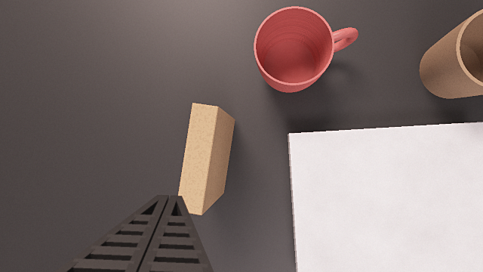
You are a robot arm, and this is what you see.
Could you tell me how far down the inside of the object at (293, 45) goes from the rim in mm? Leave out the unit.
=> 78
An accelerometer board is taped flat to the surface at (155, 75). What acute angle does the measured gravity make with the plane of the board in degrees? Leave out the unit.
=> 90
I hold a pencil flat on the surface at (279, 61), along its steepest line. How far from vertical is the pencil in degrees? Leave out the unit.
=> 90
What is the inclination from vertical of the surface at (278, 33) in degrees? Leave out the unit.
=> 7
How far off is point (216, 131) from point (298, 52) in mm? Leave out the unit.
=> 175
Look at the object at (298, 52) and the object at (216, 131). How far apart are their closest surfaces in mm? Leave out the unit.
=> 55
